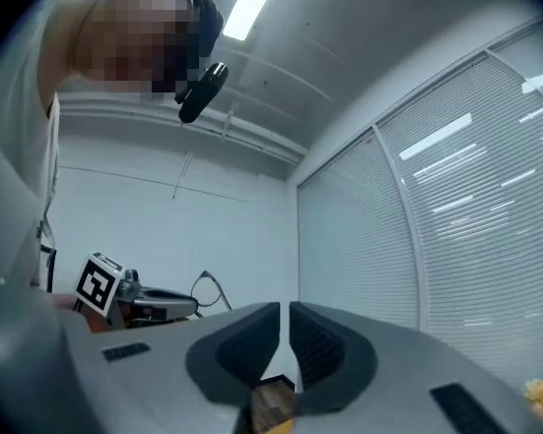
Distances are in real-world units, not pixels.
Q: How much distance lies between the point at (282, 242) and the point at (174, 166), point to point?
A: 5.1 feet
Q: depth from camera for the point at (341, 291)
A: 3.0 feet
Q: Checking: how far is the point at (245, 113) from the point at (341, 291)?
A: 7.8 feet
